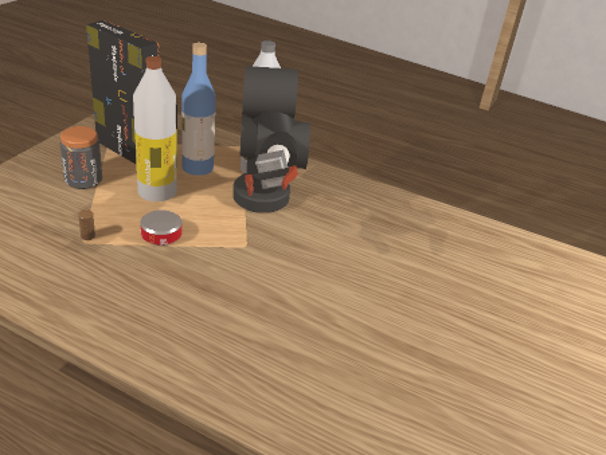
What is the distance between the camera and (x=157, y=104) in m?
1.361

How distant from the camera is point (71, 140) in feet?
4.725

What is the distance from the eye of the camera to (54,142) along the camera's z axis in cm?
165.8

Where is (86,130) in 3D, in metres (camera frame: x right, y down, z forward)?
(-0.479, -0.215, 1.480)

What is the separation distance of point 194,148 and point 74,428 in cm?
83.7

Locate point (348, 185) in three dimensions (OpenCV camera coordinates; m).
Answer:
(0.105, -0.099, 1.629)

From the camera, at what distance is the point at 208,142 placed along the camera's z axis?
1563mm

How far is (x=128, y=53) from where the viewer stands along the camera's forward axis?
1457 mm

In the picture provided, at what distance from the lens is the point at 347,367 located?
3.781ft

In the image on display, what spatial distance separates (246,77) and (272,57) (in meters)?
0.158

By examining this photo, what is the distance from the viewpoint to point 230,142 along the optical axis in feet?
5.720

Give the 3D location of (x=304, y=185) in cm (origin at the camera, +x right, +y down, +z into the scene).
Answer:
(0.1, -9.9, 160.9)

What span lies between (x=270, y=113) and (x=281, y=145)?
7.2 cm

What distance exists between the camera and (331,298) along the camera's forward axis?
1.291 metres

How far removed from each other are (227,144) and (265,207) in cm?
32.0

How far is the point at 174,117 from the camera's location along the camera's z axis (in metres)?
1.409
